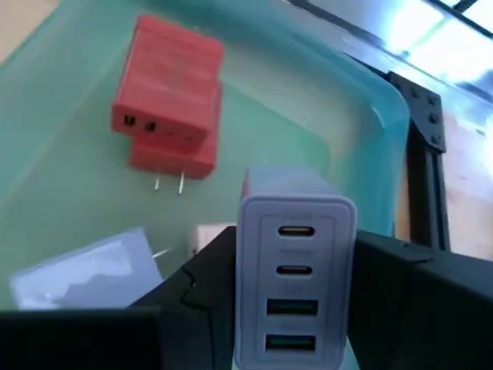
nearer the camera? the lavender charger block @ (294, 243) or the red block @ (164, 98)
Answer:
The lavender charger block
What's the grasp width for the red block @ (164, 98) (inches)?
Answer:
1.7 inches
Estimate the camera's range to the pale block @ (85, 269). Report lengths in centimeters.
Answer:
14.5 centimeters
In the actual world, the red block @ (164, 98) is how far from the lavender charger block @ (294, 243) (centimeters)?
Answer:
11.0 centimeters
